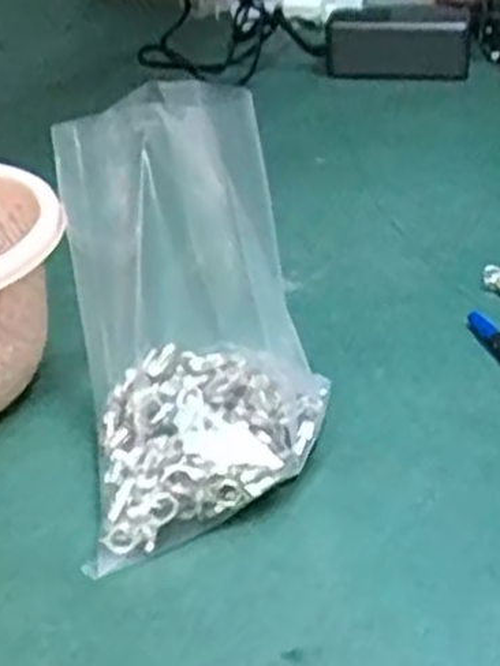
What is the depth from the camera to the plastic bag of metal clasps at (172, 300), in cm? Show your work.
Edges: (150, 82), (185, 543)
Real size parallel to the image plane ~ 18.8 cm
Apparent size = sqrt((185 - 150)**2 + (543 - 82)**2) = 462 px
Focal length ~ 910 px
Distance = focal length * real size / apparent size = 910 * 18.8 / 462 = 37.0 cm
